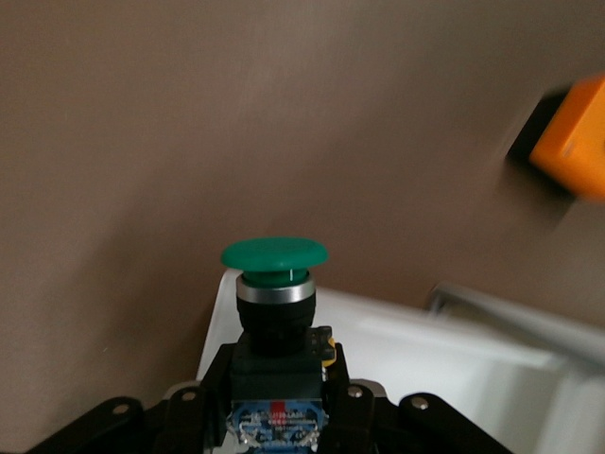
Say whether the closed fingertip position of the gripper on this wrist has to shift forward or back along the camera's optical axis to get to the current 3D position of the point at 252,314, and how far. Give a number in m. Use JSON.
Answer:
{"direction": "back", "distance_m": 0.031}

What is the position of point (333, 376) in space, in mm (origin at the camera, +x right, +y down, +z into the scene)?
(10, 53, 130)

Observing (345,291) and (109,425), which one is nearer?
(109,425)

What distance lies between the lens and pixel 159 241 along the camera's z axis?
0.995ft

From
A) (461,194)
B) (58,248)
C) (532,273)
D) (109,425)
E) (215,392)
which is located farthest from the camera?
(532,273)

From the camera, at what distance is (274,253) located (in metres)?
0.131

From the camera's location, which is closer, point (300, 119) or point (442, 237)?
point (300, 119)

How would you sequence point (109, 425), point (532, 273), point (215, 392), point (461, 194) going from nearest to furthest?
1. point (109, 425)
2. point (215, 392)
3. point (461, 194)
4. point (532, 273)

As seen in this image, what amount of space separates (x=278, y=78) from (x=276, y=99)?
0.66 inches

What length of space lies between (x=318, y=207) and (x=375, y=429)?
230 millimetres

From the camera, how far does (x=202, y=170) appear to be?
30.2 cm

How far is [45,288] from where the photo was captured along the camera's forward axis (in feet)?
0.964

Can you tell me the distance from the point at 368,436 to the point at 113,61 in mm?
310

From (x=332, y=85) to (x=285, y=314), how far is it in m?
0.237

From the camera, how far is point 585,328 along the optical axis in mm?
381

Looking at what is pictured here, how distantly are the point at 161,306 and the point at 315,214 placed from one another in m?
0.154

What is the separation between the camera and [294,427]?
0.131 meters

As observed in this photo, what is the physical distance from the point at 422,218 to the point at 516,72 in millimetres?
161

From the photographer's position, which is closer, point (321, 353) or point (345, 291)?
point (321, 353)

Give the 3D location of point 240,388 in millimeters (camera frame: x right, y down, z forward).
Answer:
(-22, 56, 128)

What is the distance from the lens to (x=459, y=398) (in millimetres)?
335

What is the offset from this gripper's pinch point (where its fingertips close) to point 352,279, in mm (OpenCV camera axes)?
(54, -13, 170)

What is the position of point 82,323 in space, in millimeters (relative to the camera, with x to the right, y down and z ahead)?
(-185, 79, 301)

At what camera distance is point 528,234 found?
356 millimetres

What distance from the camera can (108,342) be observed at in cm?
30.6

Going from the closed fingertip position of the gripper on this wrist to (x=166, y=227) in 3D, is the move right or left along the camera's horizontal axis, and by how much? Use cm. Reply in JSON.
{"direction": "left", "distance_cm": 10.4}

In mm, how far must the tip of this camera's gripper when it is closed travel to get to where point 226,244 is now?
165
